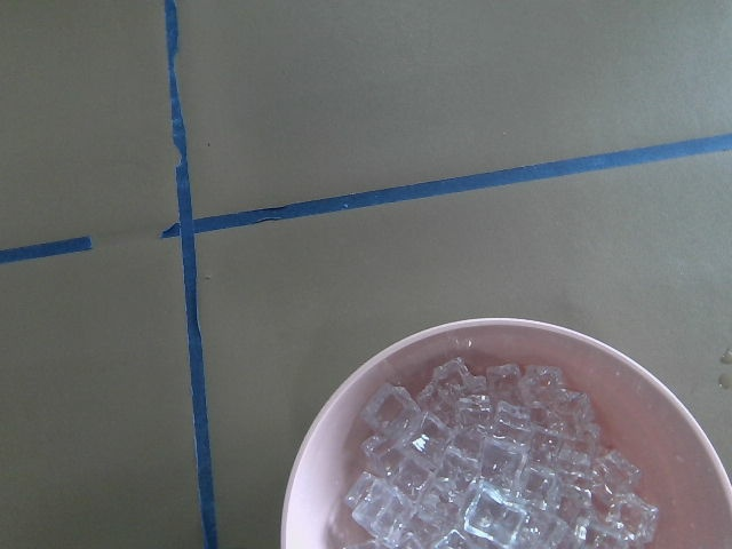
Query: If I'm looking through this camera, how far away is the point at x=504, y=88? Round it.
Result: 36 cm
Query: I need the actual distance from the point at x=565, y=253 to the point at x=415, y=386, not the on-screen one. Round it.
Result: 13 cm
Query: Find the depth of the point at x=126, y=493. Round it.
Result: 36 cm
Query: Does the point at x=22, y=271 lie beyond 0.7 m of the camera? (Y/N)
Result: N
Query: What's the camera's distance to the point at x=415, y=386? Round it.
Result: 31 cm
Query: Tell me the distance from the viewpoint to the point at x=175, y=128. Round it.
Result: 39 cm
